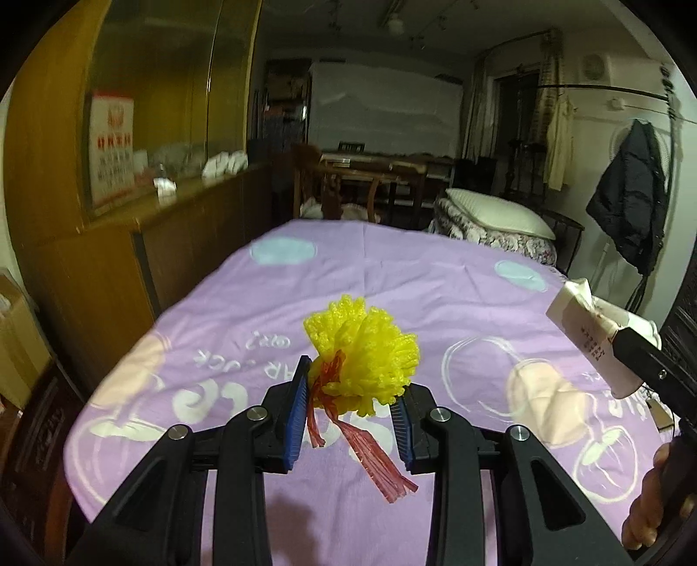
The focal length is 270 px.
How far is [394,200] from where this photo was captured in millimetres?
2822

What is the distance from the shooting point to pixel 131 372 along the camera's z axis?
0.260 meters

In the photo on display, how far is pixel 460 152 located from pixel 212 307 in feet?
11.236

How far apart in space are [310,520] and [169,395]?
0.206 metres

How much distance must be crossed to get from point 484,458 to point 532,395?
312 mm

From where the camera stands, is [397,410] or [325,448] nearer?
[397,410]

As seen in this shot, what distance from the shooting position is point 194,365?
294 millimetres

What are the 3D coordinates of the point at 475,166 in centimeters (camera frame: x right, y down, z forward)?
(148.7, -152.8, 264.0)

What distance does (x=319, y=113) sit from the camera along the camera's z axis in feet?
8.775

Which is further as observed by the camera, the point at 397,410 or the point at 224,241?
the point at 224,241

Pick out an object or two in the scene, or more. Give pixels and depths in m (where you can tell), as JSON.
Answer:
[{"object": "bed", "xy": [392, 270], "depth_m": 0.553}, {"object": "yellow foam net", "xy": [363, 358]}]

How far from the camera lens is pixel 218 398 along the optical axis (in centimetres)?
25.6

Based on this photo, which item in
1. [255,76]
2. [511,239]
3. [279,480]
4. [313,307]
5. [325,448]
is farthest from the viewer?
[255,76]

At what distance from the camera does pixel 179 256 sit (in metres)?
0.451

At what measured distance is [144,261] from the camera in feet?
1.146

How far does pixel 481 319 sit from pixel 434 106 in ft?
11.118

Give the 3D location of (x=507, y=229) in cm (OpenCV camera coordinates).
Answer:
(86.6, -36.5, 125.4)

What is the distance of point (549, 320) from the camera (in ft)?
1.421
